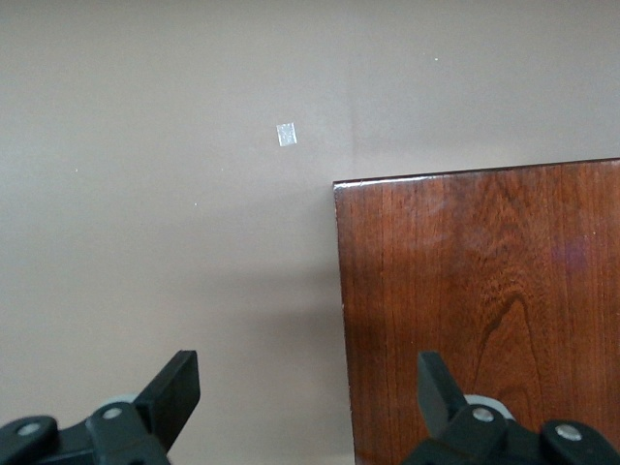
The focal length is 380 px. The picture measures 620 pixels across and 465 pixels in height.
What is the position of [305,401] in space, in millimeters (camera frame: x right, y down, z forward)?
(-11, 253, 575)

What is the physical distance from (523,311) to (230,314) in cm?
39.1

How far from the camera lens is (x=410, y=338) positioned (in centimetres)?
34.2

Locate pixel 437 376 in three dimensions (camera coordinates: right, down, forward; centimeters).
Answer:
(4.2, 4.7, 12.7)

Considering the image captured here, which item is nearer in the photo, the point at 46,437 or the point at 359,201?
the point at 46,437

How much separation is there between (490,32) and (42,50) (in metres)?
0.625

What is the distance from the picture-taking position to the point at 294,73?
51.9 centimetres

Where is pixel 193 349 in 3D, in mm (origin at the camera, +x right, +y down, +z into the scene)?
(-183, 172, 572)

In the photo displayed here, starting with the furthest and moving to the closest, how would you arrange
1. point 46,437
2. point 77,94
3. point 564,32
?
point 77,94 → point 564,32 → point 46,437

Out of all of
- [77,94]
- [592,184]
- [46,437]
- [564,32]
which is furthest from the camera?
[77,94]

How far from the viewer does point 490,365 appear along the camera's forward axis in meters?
0.344

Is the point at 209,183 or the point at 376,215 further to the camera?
the point at 209,183

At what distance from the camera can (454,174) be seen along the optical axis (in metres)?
0.326

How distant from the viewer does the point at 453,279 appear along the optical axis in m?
0.335

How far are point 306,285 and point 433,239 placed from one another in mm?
261

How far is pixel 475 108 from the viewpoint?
0.515 metres

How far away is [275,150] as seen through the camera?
53.3 cm

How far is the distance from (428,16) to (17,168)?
626mm

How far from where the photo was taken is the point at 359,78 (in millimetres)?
517

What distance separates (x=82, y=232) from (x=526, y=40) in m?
0.686

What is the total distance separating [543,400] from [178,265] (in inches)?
18.84

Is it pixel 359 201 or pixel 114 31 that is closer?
pixel 359 201

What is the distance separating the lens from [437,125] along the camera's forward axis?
20.47 inches
